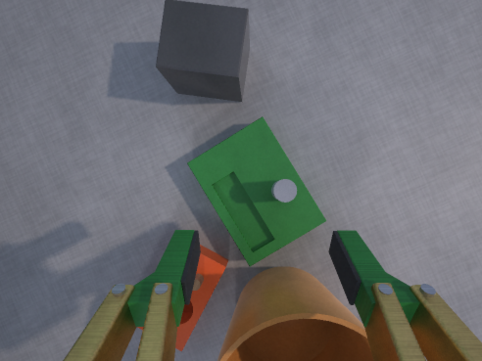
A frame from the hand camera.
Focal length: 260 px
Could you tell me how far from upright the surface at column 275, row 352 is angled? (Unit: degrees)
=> 90 degrees.
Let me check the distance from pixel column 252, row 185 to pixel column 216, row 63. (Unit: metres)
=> 0.09 m.
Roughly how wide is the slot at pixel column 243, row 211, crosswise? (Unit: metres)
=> 0.02 m.
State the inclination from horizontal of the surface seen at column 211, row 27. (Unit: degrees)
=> 0 degrees.
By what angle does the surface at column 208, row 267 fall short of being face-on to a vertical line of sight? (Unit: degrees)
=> 0 degrees.
